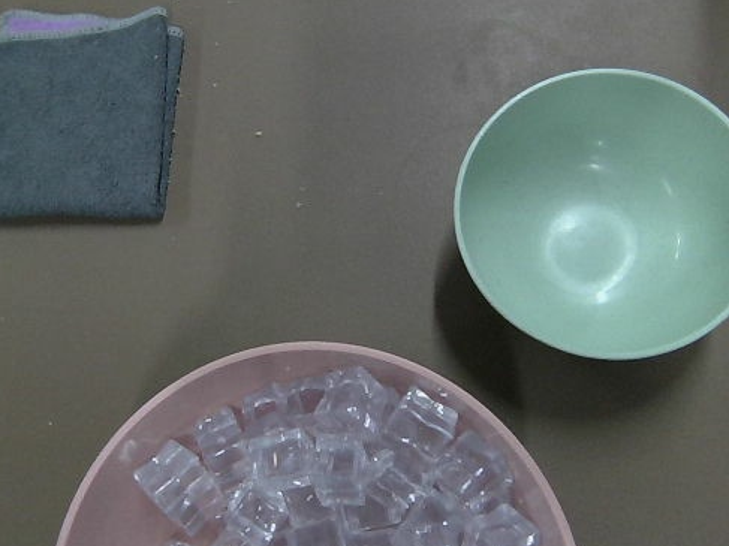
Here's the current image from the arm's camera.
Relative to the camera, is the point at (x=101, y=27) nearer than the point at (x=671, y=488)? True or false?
false

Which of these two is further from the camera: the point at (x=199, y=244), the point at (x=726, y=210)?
the point at (x=199, y=244)

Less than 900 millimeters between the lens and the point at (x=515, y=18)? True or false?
true

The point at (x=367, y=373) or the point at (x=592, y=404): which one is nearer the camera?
the point at (x=367, y=373)

